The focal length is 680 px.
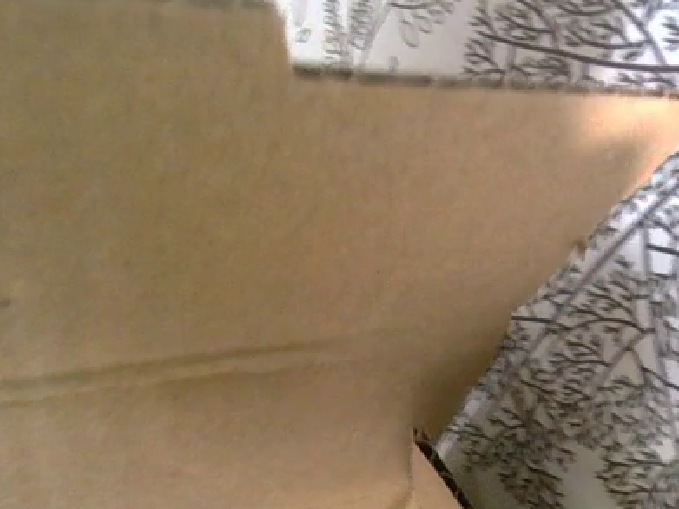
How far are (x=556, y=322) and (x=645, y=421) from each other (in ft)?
0.06

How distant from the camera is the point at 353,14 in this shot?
5.04 inches

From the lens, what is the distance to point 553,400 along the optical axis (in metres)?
0.10

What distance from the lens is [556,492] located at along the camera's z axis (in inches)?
4.25

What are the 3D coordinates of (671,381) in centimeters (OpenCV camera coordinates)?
(4.4, 1.7, 8.5)

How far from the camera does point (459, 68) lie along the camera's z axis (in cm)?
10.8

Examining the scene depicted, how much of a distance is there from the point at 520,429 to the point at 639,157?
2.09 inches

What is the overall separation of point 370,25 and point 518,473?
0.08m

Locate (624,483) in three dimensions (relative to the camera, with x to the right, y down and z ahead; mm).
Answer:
(43, 34, 95)

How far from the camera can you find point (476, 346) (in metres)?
0.11

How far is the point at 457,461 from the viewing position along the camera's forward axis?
0.428 ft

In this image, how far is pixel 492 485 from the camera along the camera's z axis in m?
0.12

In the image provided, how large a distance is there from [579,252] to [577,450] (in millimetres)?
32

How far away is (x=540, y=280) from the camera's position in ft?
0.33

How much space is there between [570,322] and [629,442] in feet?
0.06

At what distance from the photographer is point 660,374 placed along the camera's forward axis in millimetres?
86

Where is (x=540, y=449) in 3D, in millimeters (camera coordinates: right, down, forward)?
(34, 33, 109)
